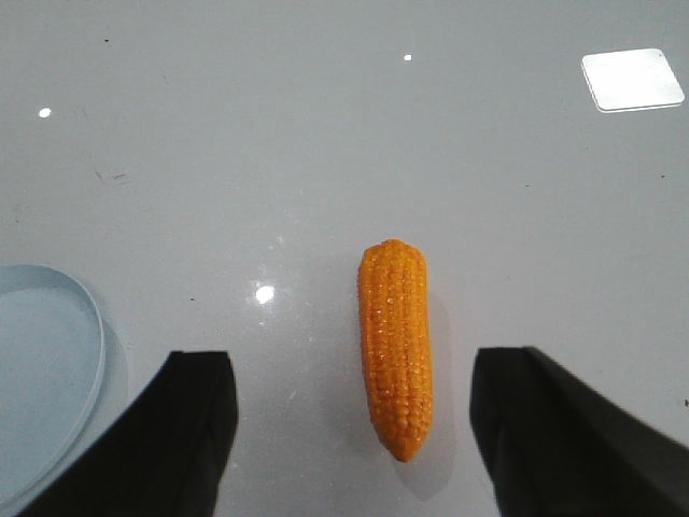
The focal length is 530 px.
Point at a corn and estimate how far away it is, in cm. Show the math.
Pixel: (393, 304)
Opposite edges: (389, 240), (403, 461)
Size in the image = √((403 - 389)² + (461 - 240)²) = 221 px
Actual size ≈ 13.6 cm
Distance from the camera = focal length × actual size / size in the image = 530 × 13.6 / 221 = 32.6 cm
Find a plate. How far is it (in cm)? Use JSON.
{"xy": [51, 325], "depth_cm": 40.0}
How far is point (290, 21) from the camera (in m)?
0.585
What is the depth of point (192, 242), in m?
0.429
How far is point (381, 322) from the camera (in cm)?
32.1
